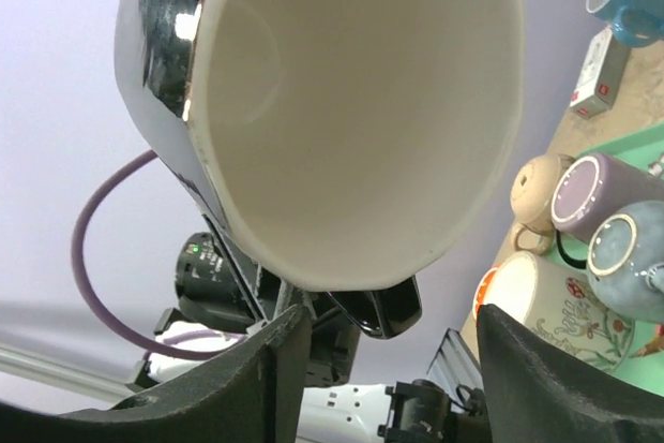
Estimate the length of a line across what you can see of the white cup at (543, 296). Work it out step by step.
Real span ~ 14.2 cm
Edge pixels: (494, 272), (630, 340)
Apparent span = sqrt((630 - 494)**2 + (340 - 272)**2) = 152 px
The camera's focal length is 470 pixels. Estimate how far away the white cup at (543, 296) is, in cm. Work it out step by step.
Distance from the camera = focal length * real span / apparent span = 470 * 14.2 / 152 = 43.9 cm
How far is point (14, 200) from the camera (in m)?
0.71
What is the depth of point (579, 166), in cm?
46.0
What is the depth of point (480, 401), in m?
0.64
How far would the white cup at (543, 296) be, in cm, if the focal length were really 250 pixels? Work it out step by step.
Distance from the camera = focal length * real span / apparent span = 250 * 14.2 / 152 = 23.4 cm
